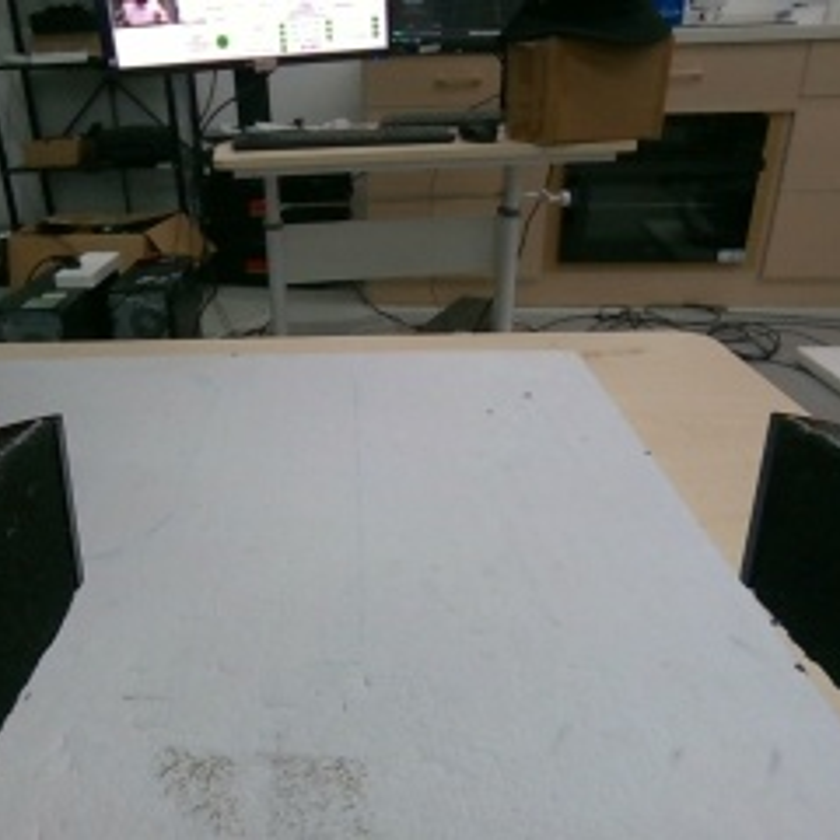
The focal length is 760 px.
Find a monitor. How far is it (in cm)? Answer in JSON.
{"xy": [187, 43], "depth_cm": 161.2}
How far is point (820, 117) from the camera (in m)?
2.27
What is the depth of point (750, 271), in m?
2.52
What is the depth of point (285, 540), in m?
0.28
